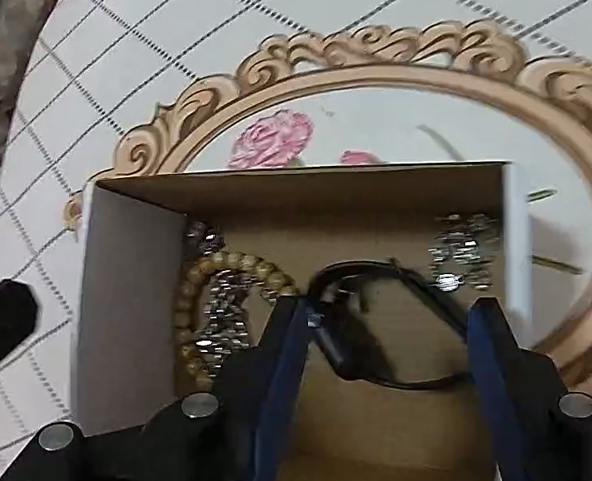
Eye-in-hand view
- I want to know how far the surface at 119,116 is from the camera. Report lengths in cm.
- Maybe 31.1 cm.
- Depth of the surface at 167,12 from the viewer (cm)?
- It's about 31.0 cm away.
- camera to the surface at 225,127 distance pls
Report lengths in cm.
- I'd say 26.9 cm.
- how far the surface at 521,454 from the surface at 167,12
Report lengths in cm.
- About 33.3 cm, straight-line.
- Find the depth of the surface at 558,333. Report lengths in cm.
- I'd say 18.1 cm.
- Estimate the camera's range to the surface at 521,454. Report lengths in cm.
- Around 7.0 cm.
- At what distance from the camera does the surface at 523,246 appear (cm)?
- It's about 12.8 cm away.
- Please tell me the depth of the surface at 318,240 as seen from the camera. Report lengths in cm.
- Roughly 23.0 cm from the viewpoint.
